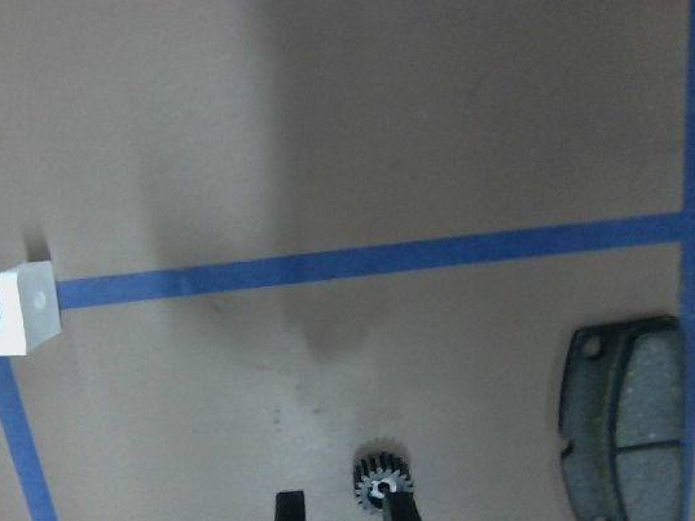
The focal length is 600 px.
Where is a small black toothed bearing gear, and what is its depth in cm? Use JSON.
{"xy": [381, 473], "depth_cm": 21.5}
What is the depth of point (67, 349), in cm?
21.0
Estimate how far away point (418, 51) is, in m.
0.18
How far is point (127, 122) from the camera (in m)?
0.19
